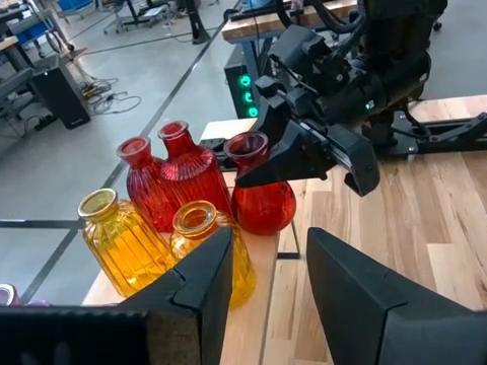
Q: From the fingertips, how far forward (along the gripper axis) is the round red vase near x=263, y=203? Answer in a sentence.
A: The fingertips would draw even with the round red vase near x=263, y=203 after a forward move of 204 mm.
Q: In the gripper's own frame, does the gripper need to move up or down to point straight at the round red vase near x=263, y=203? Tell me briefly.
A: You'd move down.
